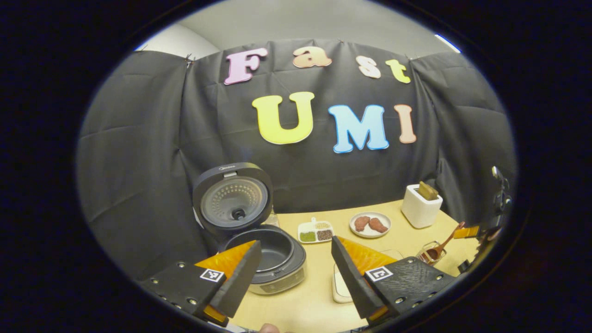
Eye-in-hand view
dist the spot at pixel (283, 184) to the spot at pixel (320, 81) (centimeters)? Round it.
75 centimeters.

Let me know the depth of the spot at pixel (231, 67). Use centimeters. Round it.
69 centimeters.

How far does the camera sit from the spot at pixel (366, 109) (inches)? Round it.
30 inches.

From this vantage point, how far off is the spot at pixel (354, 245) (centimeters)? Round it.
11 centimeters.

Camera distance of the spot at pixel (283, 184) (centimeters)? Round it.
85 centimeters.

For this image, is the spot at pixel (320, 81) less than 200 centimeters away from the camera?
Yes.

